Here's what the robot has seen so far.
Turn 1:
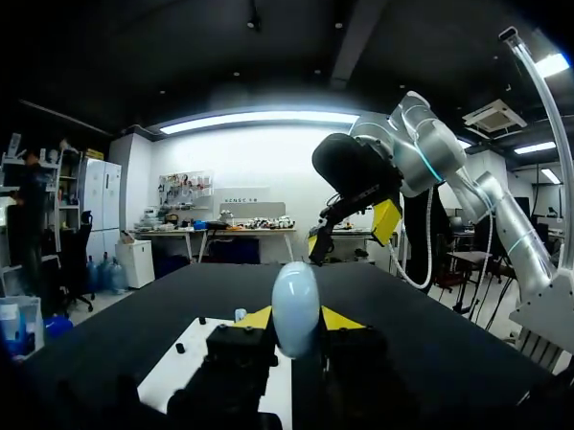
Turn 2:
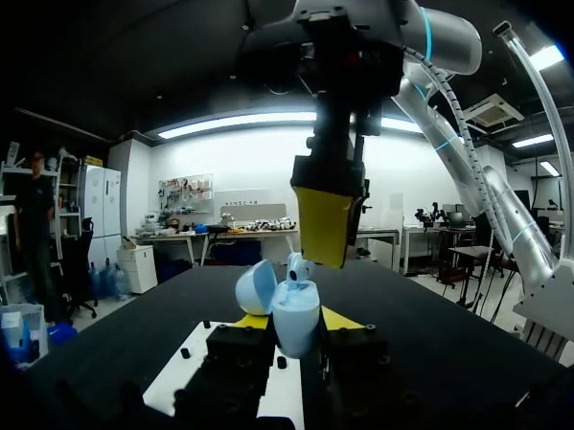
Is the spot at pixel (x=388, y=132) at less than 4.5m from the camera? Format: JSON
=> {"value": true}
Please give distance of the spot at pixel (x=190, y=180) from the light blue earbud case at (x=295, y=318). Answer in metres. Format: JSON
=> {"value_m": 3.63}
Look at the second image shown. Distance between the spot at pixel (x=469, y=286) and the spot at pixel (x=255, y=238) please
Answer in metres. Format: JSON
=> {"value_m": 3.19}
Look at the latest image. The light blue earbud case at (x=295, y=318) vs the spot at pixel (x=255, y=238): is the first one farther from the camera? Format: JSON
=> {"value": false}
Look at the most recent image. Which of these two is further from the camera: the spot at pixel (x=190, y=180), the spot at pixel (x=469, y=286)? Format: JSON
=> {"value": "spot at pixel (x=190, y=180)"}
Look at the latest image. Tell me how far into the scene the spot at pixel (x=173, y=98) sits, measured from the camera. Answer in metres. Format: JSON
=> {"value_m": 2.76}
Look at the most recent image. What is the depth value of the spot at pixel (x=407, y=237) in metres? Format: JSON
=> {"value_m": 2.61}
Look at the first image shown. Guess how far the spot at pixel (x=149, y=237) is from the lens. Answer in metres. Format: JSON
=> {"value_m": 3.03}
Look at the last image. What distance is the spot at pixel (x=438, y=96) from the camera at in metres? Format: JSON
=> {"value_m": 2.40}
